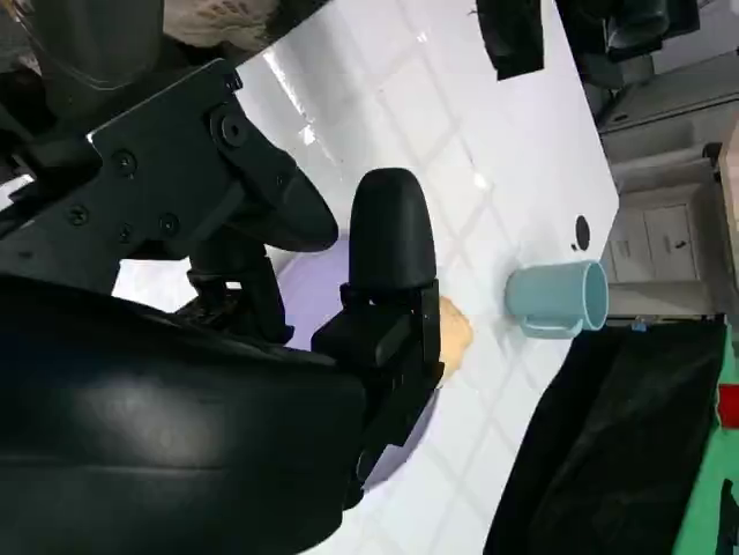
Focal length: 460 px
In this picture, how far from the camera is the plate at <318, 279>? (in centimeters)

35.2

In this picture, how far from the camera is the point at <306, 264>? (in centimeters)

34.3

In this picture, how far from the camera is the towel at <456, 330>? (in centimeters)

40.9

Can you measure the plate at <318, 279> to the towel at <456, 330>? (in centimeters)

13.9

